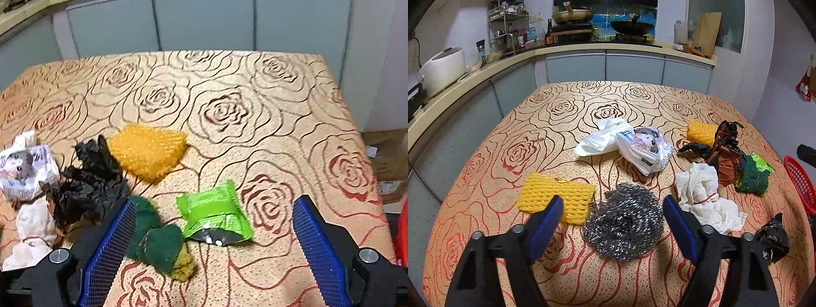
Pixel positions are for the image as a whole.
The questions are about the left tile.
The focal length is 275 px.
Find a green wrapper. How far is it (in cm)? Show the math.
Pixel: (214, 212)
Edge pixels: (204, 190), (222, 246)
Apparent size = √((222 − 204)² + (246 − 190)²) = 59 px
Real size ≈ 4.7 cm
Depth = focal length × real size ÷ apparent size = 275 × 4.7 ÷ 59 = 21.9 cm
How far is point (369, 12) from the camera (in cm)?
75.7
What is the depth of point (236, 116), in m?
0.330
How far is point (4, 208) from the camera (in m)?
0.233
